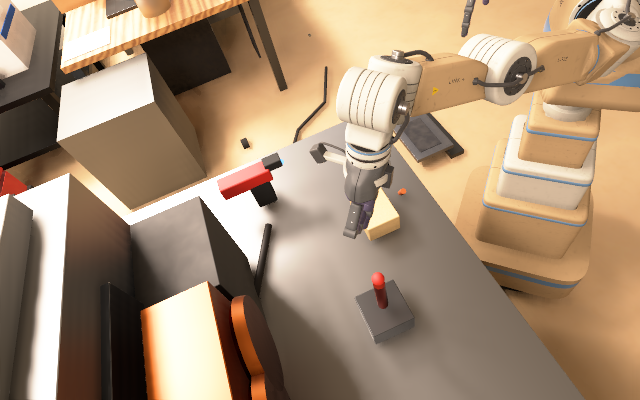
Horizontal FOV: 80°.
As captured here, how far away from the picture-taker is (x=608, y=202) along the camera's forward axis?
1794 millimetres

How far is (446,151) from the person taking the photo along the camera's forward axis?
2.14 meters

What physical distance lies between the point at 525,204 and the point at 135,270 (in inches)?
48.80

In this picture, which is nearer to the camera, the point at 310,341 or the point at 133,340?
the point at 133,340

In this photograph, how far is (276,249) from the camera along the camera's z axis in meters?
1.07

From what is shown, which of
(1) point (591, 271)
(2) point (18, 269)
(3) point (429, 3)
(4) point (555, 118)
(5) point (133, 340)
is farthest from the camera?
(3) point (429, 3)

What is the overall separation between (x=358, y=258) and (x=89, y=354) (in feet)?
2.08

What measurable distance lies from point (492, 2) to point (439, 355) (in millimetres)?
2948

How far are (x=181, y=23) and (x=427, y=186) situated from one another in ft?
5.46

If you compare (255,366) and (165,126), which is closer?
(255,366)

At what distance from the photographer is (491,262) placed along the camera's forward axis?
5.049ft

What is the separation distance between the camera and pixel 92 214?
0.69m

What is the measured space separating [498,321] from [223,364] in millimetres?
609

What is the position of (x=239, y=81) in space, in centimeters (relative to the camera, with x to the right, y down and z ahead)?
(-62.3, -91.8, 296.4)

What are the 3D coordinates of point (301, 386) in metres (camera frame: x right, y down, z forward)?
(-0.041, 0.414, 0.849)

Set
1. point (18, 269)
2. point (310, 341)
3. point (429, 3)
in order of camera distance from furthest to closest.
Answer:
point (429, 3) > point (310, 341) > point (18, 269)

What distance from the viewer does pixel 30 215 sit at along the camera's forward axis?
2.057 feet

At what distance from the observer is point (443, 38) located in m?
2.76

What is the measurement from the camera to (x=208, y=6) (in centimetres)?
220.4

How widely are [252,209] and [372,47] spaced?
215.2cm

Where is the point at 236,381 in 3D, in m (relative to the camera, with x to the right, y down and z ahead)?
(-0.122, 0.266, 0.561)

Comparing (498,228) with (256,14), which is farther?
(256,14)

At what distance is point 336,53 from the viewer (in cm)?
291.8
